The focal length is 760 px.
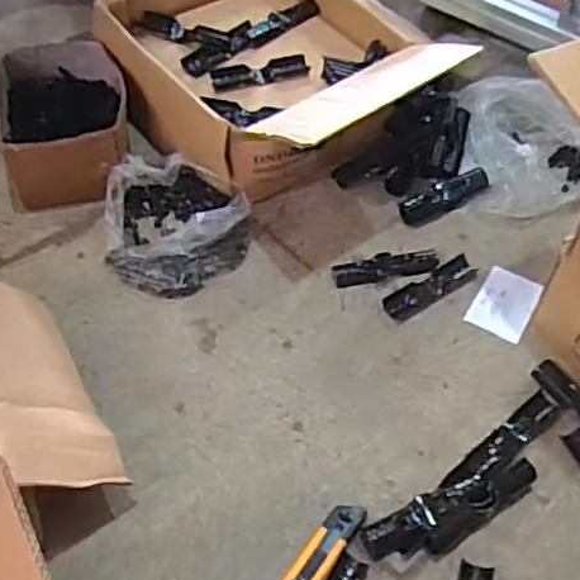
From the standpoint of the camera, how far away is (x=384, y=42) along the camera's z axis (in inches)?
40.65

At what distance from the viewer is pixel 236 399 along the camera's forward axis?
81.2 centimetres

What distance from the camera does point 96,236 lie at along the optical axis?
94.2 centimetres

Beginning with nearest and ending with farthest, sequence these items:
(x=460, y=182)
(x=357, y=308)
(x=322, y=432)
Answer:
1. (x=322, y=432)
2. (x=357, y=308)
3. (x=460, y=182)

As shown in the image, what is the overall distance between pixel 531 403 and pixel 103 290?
501 millimetres

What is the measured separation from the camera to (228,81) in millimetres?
1019

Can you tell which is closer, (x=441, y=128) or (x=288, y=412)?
(x=288, y=412)

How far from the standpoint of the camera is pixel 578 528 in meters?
0.711

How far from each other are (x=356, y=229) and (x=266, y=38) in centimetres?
32.0

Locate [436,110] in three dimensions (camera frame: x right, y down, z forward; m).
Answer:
(0.199, -0.243, 1.035)

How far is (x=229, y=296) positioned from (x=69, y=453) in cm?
28.6

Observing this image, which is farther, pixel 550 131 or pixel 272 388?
pixel 550 131

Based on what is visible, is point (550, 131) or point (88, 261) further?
point (550, 131)

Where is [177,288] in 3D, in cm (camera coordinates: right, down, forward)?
(-12.7, -0.1, 88.7)

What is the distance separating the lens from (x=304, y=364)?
2.744 ft

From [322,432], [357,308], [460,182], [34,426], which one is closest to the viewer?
[34,426]

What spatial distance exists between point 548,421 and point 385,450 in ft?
0.579

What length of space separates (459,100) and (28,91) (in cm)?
58.3

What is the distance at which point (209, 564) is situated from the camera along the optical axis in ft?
2.314

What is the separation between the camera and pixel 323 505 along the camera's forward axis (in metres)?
0.734

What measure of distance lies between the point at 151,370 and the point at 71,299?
0.142 metres

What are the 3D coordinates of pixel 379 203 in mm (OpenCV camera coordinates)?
(114, -110, 968)

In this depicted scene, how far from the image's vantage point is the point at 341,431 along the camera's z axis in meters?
0.785
